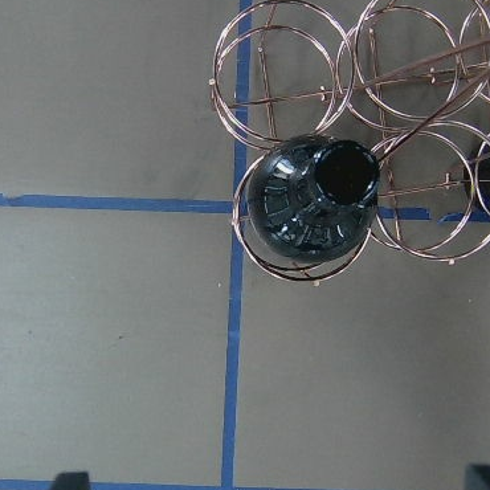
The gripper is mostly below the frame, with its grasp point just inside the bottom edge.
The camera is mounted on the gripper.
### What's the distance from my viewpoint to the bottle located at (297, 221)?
Maybe 31.3 centimetres.

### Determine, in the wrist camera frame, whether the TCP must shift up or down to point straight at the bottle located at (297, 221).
Needs to go up.

